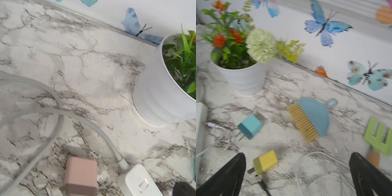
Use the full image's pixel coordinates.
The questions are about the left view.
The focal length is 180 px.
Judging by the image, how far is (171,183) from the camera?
1.067 feet

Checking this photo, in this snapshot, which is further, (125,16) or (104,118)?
(125,16)

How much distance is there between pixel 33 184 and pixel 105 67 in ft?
0.773

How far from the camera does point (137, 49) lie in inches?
17.30

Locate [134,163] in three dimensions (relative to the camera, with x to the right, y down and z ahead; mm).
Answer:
(59, 100, 315)

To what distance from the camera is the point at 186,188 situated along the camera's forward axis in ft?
0.298

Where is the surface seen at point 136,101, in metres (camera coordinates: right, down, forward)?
(0.071, 0.004, 0.349)

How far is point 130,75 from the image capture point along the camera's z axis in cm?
39.5

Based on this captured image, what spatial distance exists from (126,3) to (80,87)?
0.222 m

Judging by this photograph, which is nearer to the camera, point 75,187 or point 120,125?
point 75,187

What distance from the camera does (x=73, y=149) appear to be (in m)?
0.286

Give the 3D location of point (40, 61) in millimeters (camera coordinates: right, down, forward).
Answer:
(-108, -64, 327)

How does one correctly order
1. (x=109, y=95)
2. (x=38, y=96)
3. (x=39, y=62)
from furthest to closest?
(x=109, y=95), (x=39, y=62), (x=38, y=96)

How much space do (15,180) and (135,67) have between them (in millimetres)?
307

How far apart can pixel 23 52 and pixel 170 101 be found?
259 mm

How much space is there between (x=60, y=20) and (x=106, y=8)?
0.375 feet

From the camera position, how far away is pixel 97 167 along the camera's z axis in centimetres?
26.3

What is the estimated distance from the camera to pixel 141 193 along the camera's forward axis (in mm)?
271

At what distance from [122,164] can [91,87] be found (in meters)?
0.135

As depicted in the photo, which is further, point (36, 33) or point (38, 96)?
point (36, 33)

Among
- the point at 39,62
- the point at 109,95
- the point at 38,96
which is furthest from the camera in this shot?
the point at 109,95

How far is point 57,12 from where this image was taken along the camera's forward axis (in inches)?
15.66

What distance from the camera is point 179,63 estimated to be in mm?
267
